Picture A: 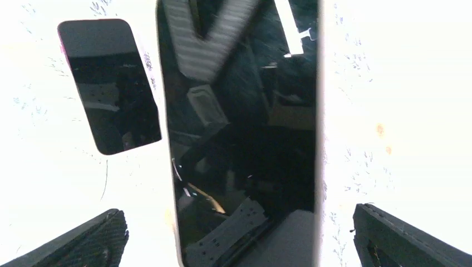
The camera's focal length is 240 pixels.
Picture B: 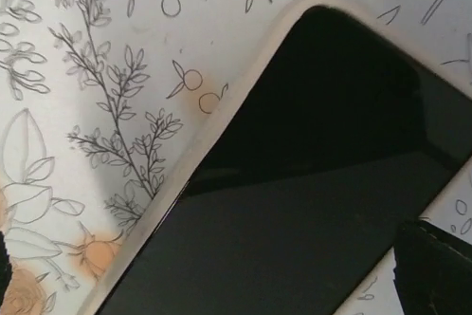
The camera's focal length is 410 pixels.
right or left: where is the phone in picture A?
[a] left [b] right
[a]
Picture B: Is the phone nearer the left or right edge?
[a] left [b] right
[b]
